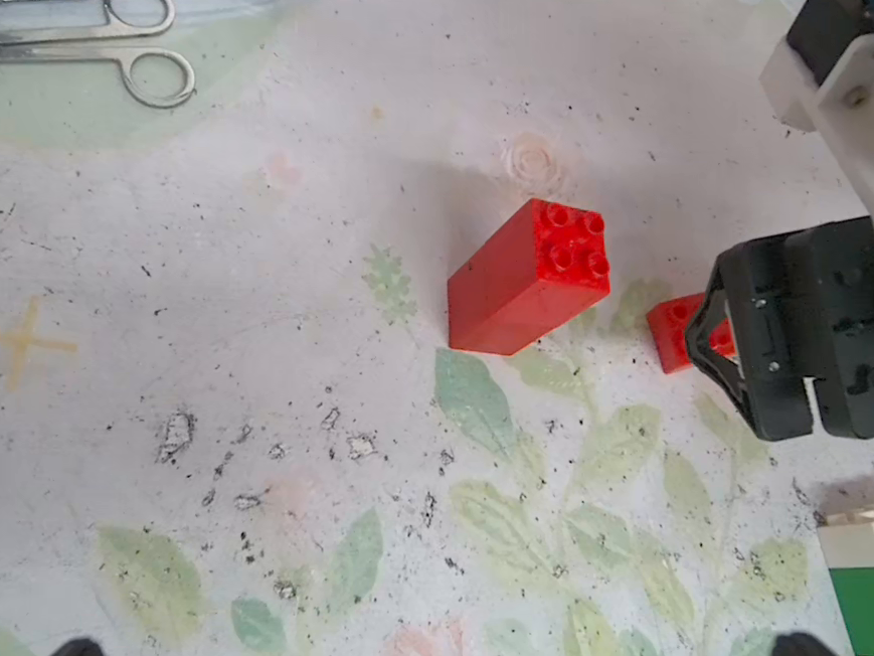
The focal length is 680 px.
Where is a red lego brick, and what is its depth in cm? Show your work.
Pixel: (531, 280)
Opposite edges: (495, 234), (556, 327)
Size in the image = sqrt((556 - 495)^2 + (327 - 234)^2) = 111 px
Physical size: about 4.2 cm
Distance = focal length * physical size / size in the image = 680 * 4.2 / 111 = 25.7 cm
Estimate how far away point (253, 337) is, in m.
0.27
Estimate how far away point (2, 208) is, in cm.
24.8
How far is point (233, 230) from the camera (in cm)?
28.1
